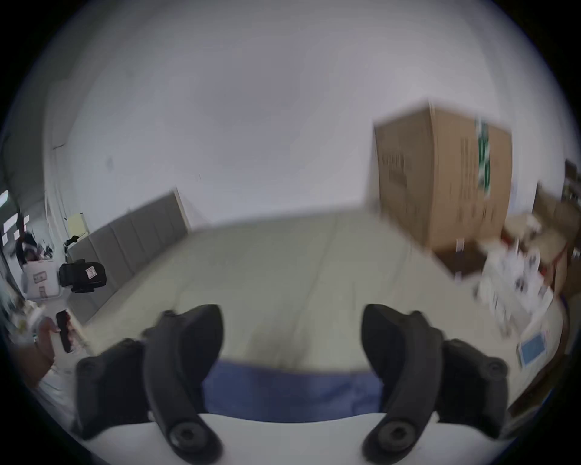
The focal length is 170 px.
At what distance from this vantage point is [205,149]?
1.052m

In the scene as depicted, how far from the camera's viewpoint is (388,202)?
0.884 meters

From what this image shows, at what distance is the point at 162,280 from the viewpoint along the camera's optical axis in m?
0.676

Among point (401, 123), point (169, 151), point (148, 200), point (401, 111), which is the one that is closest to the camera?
point (401, 123)

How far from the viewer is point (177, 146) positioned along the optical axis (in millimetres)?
1055

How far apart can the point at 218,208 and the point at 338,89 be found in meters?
1.180

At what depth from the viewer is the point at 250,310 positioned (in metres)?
0.457

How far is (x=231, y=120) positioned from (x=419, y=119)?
3.485 ft

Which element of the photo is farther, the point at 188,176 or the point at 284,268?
the point at 188,176

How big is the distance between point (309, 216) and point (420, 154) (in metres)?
0.742

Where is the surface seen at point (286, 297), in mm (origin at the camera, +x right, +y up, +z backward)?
(-12, -192, -485)

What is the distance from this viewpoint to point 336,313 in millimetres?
398

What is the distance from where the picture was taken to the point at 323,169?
3.340 ft

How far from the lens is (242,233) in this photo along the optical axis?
3.432 ft

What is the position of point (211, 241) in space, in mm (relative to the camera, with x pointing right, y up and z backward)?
(-511, -56, -1036)

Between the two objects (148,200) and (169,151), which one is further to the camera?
(148,200)

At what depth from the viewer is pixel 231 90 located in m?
0.840

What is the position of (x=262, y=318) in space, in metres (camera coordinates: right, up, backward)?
(-0.075, -0.232, -0.423)

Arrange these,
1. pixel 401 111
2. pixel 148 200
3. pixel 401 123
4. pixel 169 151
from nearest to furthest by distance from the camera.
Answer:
pixel 401 123
pixel 401 111
pixel 169 151
pixel 148 200

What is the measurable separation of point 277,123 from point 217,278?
36.81 inches

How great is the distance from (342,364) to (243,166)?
1156 mm

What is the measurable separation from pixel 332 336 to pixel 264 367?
0.544 ft

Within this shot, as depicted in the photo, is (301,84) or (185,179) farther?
(185,179)
